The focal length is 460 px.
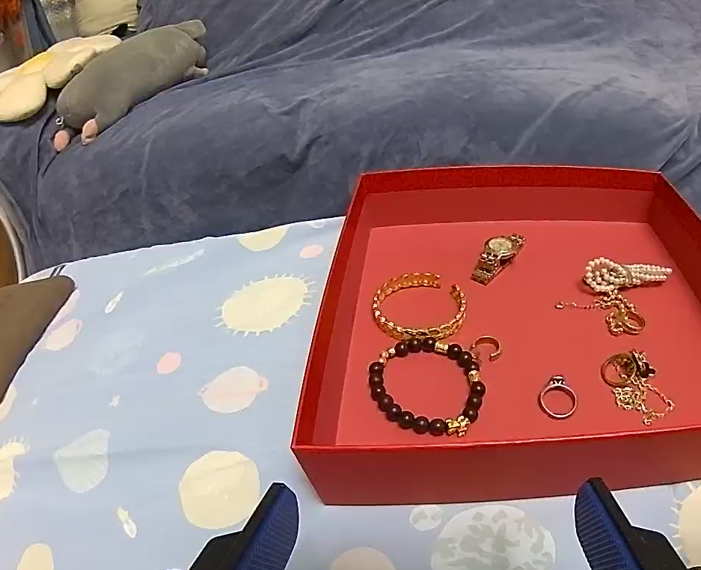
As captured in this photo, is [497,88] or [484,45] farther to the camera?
[484,45]

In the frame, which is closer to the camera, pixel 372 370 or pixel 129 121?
pixel 372 370

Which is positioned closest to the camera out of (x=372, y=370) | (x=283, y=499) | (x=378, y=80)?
(x=283, y=499)

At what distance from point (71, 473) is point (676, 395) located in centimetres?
36.0

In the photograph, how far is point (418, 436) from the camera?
21.5 centimetres

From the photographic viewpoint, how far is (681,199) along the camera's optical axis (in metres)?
0.267

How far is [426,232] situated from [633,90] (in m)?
0.621

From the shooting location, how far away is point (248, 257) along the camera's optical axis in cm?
37.3

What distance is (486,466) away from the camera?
16.0 centimetres

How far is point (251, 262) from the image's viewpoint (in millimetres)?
366

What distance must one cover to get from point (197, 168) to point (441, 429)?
30.08 inches

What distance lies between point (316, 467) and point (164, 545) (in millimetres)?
99

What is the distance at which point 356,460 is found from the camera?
165 millimetres

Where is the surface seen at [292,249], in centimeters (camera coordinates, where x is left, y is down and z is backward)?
(4.7, -2.9, -37.2)

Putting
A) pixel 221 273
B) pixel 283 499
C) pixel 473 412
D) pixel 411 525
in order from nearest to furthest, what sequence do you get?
pixel 283 499
pixel 411 525
pixel 473 412
pixel 221 273

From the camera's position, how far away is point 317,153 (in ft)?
2.575

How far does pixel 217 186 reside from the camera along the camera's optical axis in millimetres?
841

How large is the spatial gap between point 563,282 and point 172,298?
0.290 m

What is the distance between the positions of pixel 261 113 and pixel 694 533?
2.775 ft

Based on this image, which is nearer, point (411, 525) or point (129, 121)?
point (411, 525)

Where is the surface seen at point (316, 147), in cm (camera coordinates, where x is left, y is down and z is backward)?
(6.5, -23.8, -78.3)

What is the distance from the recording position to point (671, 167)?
64.7 centimetres

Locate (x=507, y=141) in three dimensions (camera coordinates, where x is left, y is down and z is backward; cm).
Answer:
(-24.5, -24.3, -70.8)
